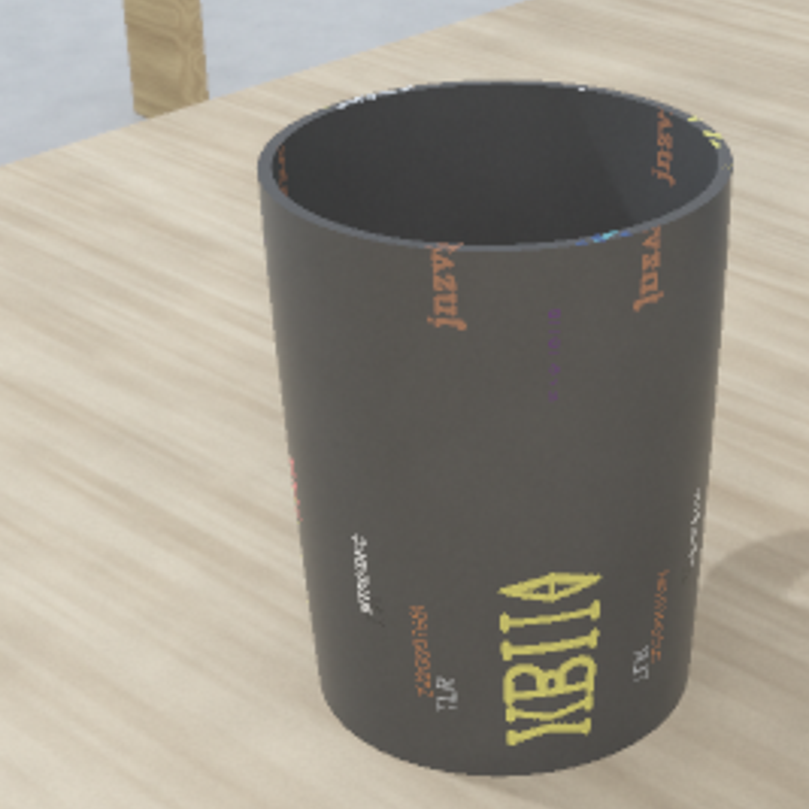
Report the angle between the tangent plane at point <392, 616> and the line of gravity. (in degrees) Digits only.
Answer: 3
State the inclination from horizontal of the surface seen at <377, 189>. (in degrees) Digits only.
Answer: 88
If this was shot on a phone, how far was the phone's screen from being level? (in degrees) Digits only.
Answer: 62
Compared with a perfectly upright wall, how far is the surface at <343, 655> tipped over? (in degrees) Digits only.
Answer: 4
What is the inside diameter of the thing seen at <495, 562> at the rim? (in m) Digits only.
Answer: 0.069
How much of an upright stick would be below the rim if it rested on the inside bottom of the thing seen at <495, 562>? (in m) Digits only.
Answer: 0.092
